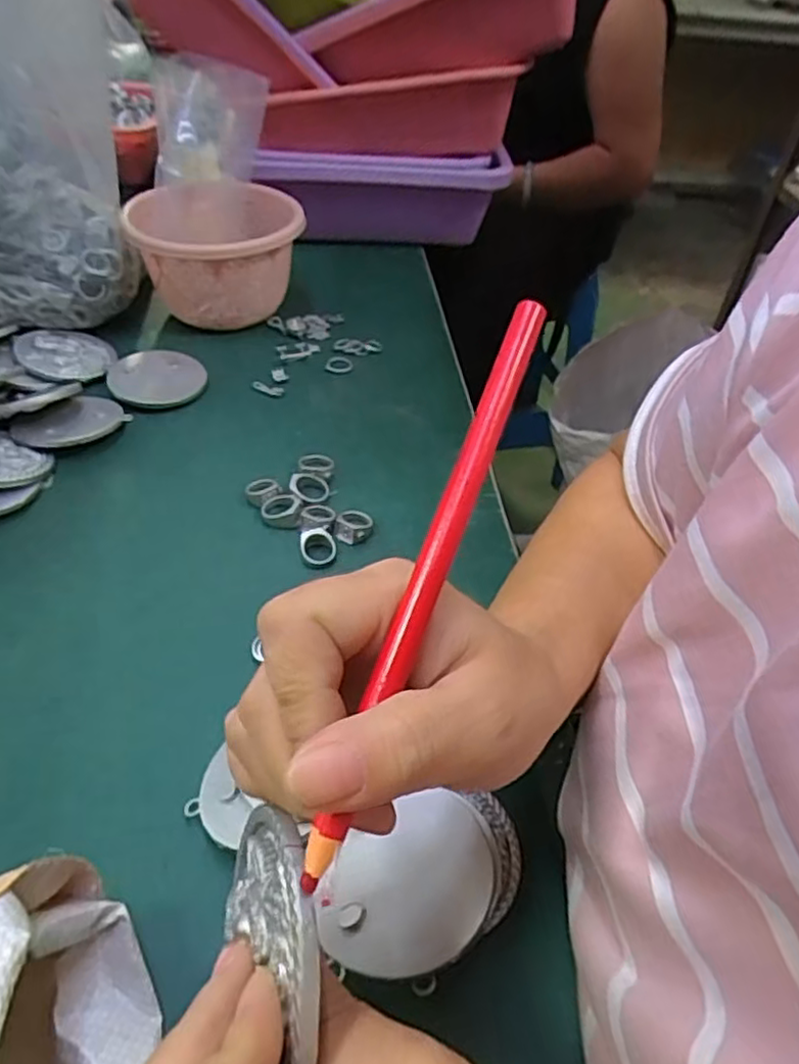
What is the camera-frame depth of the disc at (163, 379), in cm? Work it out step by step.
Edges: (105, 379), (208, 379)
Physical span across the line of sight: about 8.1 cm
Apparent span = 208 - 105 = 103 px
Focal length: about 680 px
Distance from the camera = focal length * physical span / apparent span = 680 * 8.1 / 103 = 53.5 cm
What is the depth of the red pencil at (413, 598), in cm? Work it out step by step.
Edges: (533, 302), (305, 893)
Physical span across the line of sight: about 16.9 cm
Apparent span = sqrt((533 - 305)^2 + (893 - 302)^2) = 633 px
Distance from the camera = focal length * physical span / apparent span = 680 * 16.9 / 633 = 18.2 cm
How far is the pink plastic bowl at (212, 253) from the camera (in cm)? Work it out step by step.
Edges: (122, 223), (306, 223)
Physical span across the line of sight: about 16.0 cm
Apparent span = 306 - 122 = 184 px
Distance from the camera = focal length * physical span / apparent span = 680 * 16.0 / 184 = 59.1 cm
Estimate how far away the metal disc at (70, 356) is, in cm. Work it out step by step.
Edges: (12, 354), (117, 358)
Physical span across the line of sight: about 8.4 cm
Apparent span = sqrt((117 - 12)^2 + (358 - 354)^2) = 105 px
Distance from the camera = focal length * physical span / apparent span = 680 * 8.4 / 105 = 54.4 cm
